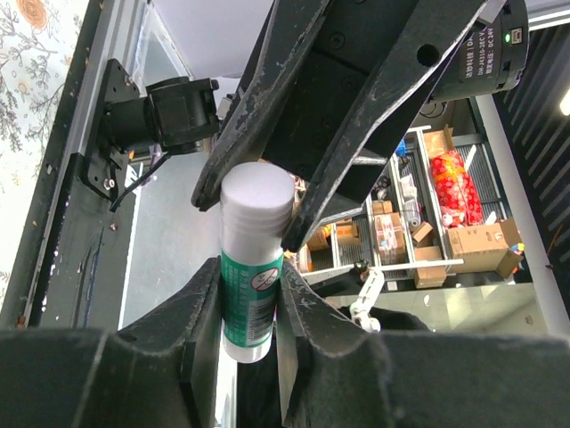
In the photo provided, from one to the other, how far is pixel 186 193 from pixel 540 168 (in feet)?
13.525

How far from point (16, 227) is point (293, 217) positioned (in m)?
0.337

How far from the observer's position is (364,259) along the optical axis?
3943 millimetres

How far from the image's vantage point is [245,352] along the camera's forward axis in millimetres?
136

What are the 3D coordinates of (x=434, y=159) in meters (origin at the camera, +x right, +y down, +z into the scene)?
(1.518, -0.561, 4.054)

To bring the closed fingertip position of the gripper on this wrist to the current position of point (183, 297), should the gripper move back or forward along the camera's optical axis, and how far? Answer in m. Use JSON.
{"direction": "back", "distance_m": 0.049}

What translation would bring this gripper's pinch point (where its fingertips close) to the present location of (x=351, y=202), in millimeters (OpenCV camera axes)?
(42, -25, 14)

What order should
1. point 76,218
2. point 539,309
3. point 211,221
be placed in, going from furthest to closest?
point 539,309
point 211,221
point 76,218

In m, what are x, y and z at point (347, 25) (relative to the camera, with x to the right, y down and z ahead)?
(0.024, -0.074, 0.152)

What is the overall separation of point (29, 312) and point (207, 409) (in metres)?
0.330

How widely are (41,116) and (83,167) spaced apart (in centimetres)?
6.9

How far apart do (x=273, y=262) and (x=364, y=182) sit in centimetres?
6.9

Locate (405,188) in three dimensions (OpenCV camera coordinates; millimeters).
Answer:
(1250, -264, 4112)

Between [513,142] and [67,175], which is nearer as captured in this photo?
[67,175]

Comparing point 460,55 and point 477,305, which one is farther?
point 477,305

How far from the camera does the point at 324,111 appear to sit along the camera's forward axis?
0.165m

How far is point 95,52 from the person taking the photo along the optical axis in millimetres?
486

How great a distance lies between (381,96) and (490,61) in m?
0.134

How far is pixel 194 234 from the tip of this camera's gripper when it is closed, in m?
0.591

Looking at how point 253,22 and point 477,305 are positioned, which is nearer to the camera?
point 253,22

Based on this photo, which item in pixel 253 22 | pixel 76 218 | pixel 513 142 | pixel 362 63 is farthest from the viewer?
pixel 513 142

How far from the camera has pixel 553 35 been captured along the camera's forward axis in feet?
11.298

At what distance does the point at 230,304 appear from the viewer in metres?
0.124

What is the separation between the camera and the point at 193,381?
0.233 feet

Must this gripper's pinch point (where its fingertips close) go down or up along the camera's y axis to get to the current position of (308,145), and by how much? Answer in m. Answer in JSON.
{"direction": "up", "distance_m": 0.050}

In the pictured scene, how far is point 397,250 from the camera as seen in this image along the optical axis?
12.349 ft

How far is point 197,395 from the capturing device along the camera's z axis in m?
0.077
